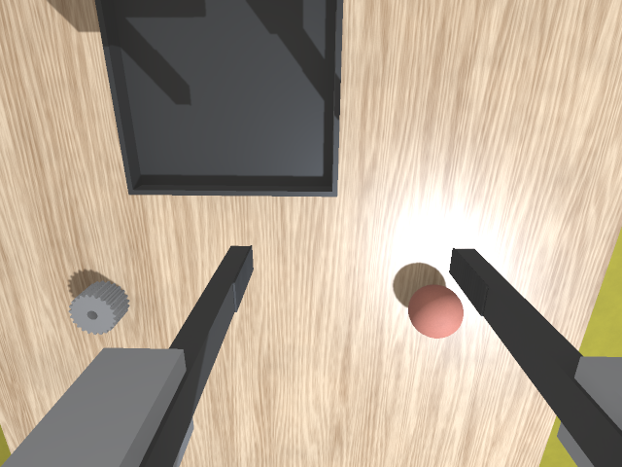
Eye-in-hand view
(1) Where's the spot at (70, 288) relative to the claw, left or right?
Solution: left
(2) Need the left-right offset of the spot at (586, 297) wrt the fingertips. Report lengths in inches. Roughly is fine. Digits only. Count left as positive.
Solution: -8
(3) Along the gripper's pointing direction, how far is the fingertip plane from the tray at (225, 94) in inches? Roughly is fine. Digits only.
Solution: 5
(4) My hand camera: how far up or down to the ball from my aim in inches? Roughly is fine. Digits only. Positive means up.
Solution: -3
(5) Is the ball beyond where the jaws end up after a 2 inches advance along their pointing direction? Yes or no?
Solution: yes
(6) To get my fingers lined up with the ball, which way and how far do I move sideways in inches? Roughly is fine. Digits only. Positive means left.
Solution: -3
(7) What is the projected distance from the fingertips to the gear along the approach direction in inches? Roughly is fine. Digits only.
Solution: 4
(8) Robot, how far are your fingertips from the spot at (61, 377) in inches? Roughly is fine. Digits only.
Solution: 13
